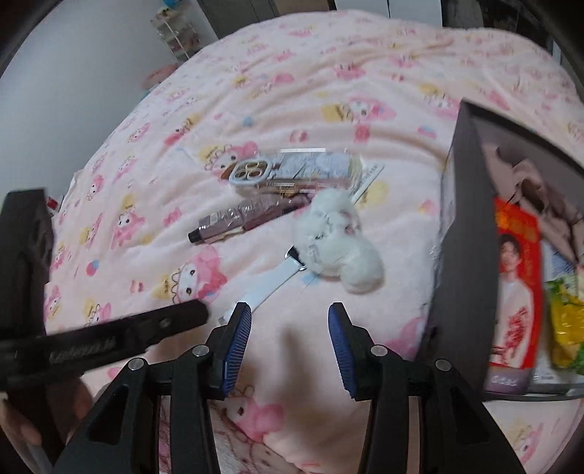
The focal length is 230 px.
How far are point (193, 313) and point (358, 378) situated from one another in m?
0.11

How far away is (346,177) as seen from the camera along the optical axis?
22.6cm

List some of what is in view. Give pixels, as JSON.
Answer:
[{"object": "red booklet", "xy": [518, 284]}]

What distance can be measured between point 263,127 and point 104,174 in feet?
1.52

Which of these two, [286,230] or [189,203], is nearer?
[286,230]

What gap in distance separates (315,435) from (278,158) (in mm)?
287

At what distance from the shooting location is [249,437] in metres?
0.13

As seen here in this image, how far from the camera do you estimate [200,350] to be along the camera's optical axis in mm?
76

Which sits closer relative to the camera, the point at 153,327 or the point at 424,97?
the point at 153,327

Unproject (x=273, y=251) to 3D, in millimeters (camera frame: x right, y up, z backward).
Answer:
(-15, -2, -215)

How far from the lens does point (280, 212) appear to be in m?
0.24

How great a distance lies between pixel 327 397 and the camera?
0.449 feet

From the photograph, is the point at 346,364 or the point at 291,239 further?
the point at 291,239

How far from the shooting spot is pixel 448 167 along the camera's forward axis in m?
0.19

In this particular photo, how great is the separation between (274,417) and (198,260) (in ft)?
0.57

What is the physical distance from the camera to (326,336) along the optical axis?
0.16 metres

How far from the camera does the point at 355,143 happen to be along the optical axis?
9.69 inches

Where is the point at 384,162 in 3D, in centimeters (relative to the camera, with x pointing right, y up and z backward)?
(10.9, 9.9, -22.7)
